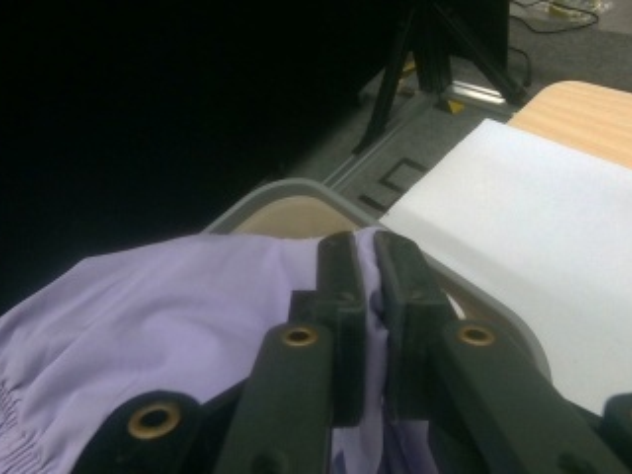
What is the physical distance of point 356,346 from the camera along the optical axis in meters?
0.079

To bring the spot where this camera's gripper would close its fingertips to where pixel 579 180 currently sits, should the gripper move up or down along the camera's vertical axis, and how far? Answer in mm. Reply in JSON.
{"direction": "up", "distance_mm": 46}

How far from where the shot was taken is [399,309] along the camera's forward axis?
0.258 ft

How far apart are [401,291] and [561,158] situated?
0.290 metres

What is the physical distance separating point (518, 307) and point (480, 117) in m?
1.205

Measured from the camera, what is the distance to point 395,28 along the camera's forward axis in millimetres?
1305

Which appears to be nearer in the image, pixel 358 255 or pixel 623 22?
pixel 358 255

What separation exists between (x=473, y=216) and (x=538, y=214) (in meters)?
0.042

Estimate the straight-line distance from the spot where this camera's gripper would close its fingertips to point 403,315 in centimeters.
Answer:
3.5

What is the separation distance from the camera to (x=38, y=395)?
0.465 ft

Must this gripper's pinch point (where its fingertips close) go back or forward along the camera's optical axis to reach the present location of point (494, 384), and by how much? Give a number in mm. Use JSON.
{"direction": "back", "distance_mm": 54}

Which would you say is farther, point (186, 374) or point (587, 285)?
point (587, 285)

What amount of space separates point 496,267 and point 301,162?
3.691 feet

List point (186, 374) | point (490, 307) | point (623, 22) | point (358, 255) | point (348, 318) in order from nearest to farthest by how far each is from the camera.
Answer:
1. point (348, 318)
2. point (358, 255)
3. point (186, 374)
4. point (490, 307)
5. point (623, 22)

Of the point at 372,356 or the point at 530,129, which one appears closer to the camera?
the point at 372,356

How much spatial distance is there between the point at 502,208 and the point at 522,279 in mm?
59

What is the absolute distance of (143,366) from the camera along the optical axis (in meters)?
0.137

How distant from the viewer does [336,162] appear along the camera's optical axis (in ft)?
4.630

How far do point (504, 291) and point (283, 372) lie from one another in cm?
23.8

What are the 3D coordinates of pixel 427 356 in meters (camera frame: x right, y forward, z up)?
(0.020, 0.075, -0.021)

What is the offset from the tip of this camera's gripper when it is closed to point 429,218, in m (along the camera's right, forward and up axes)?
(0.074, 0.207, 0.020)

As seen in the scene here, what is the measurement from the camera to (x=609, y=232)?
0.867 feet

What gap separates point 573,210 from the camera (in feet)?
0.923

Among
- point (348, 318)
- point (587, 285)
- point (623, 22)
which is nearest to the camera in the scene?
point (348, 318)

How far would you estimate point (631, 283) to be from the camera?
0.241 metres

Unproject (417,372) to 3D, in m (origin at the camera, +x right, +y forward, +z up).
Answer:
(0.019, 0.078, -0.025)

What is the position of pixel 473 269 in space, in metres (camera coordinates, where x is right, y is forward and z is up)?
(0.104, 0.281, -0.022)
